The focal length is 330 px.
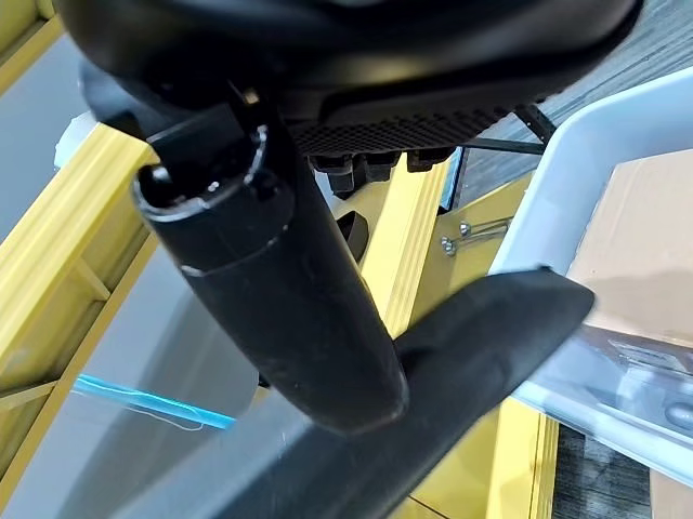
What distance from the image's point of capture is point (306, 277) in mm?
55

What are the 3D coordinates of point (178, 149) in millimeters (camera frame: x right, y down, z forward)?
(-24, -17, 46)

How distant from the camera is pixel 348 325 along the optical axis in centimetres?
6.2

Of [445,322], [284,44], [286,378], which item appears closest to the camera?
[284,44]

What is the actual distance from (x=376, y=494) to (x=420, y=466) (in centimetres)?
1.4

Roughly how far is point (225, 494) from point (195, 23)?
4.09 inches

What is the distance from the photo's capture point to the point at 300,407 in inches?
2.79

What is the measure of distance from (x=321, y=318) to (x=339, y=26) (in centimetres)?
4.3

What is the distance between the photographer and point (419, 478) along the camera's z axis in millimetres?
92

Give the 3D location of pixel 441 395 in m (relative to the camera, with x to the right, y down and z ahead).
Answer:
(0.026, 0.035, 0.091)

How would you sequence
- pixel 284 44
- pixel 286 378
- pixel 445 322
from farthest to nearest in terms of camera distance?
pixel 445 322 → pixel 286 378 → pixel 284 44

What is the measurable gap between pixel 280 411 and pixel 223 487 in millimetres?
24

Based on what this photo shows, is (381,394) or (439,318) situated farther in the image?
(439,318)

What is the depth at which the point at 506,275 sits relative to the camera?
4.61 inches

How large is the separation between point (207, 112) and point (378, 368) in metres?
0.055

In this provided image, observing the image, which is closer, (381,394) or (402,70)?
(402,70)

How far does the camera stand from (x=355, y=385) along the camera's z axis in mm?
68

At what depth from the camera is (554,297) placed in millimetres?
113

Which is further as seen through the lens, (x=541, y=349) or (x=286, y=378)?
(x=541, y=349)

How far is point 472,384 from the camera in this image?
3.75 inches

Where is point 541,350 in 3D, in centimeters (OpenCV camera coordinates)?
(6.4, 2.7, 10.8)

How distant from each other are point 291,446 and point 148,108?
8.3 cm

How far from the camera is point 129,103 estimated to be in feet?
0.148
